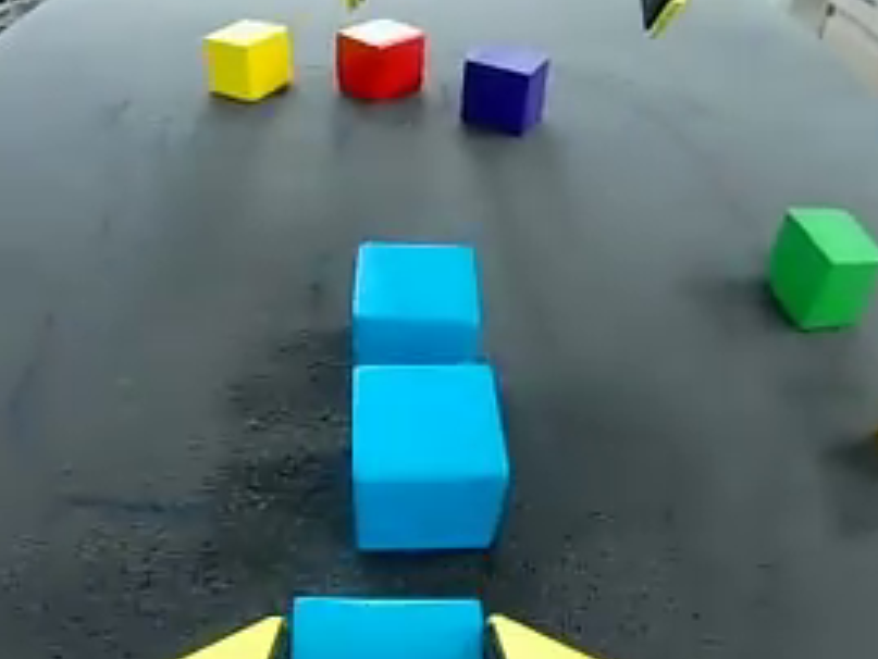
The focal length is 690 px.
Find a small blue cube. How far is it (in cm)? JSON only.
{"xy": [412, 288], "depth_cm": 17.1}
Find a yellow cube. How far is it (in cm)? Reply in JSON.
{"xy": [246, 57], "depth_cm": 29.6}
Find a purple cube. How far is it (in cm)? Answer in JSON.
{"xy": [507, 76], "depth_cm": 27.3}
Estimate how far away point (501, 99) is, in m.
0.281
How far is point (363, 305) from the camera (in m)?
0.167
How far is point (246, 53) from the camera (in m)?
0.295
